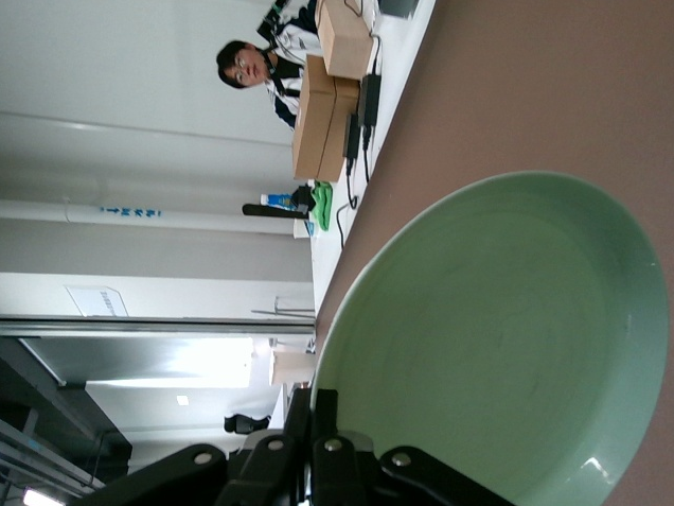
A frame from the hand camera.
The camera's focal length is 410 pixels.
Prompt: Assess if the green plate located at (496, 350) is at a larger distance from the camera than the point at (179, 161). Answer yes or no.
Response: No.

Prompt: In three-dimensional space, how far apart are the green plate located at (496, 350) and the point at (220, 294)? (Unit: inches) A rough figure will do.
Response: About 98in.

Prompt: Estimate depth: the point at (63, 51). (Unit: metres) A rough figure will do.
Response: About 2.03m.

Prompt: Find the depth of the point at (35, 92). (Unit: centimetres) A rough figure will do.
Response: About 214cm.

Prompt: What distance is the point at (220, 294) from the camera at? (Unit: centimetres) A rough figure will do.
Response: About 255cm.

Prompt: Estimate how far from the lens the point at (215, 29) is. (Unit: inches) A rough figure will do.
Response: About 80in.

